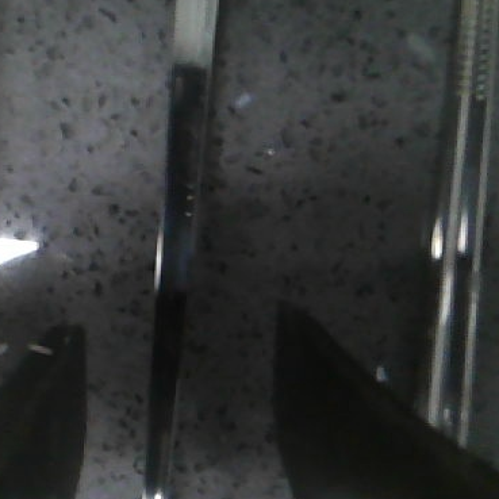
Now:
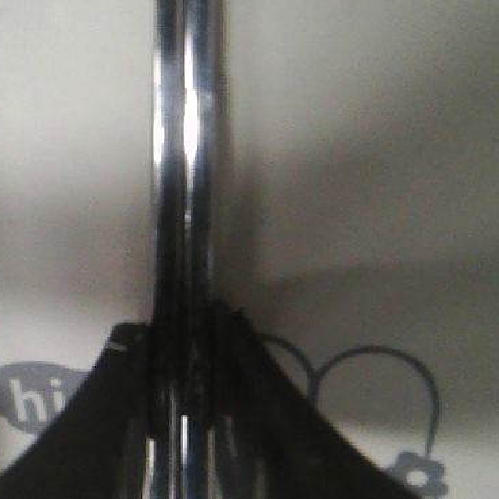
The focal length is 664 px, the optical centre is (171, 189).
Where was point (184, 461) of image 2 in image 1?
out of view
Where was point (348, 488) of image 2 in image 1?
on the gripper
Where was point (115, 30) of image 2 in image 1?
out of view
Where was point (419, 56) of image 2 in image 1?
out of view
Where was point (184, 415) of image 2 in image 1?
out of view
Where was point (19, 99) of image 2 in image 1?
out of view
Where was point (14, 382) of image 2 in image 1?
out of view
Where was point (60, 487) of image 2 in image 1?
on the gripper
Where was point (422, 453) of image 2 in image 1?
out of view
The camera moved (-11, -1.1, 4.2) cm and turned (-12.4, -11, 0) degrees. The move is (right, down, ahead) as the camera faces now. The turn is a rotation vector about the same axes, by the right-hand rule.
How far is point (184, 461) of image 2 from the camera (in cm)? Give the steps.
In image 1: out of view, so can't triangulate
Estimated depth ≈ 12.4 cm
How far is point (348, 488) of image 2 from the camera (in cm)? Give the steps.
In image 1: it moves with the camera, so can't triangulate
Estimated depth ≈ 6.7 cm
